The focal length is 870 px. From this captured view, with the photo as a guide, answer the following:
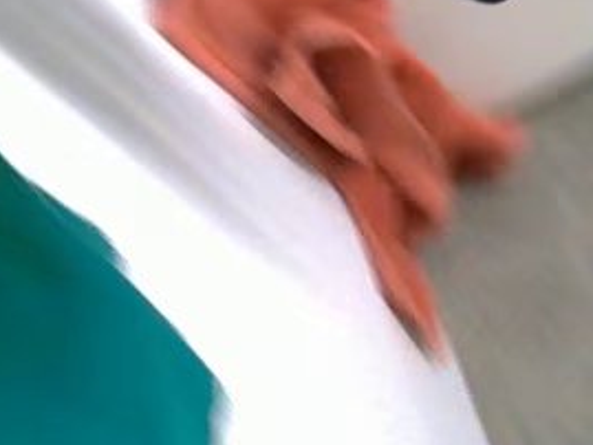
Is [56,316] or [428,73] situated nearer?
[56,316]

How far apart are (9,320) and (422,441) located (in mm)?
349

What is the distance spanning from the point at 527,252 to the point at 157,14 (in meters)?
0.436

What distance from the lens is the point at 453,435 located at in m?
0.614

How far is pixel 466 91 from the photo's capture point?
0.815 m

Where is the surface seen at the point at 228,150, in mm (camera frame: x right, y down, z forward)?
(-37, -38, 465)

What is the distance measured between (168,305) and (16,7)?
128mm

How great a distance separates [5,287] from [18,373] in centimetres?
2.5

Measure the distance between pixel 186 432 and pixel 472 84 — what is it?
0.590 m

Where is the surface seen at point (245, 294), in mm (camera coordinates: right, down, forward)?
(-23, 32, 391)

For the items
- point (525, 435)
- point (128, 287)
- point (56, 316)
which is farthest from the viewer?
point (525, 435)

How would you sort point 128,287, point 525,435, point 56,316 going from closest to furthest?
point 56,316 < point 128,287 < point 525,435

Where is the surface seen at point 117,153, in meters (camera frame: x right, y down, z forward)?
(-0.071, -0.028, 0.341)

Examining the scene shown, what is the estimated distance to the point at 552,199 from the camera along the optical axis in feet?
2.602

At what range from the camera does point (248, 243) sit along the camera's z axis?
424 millimetres

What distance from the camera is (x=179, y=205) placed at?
0.372 metres

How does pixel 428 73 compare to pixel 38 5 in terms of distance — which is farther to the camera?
pixel 428 73

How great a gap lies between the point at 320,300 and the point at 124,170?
6.87 inches

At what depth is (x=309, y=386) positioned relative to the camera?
40.6cm

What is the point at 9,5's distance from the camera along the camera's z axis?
0.315m

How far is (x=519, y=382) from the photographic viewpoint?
2.377 feet

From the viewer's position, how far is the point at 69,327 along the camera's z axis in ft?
0.825
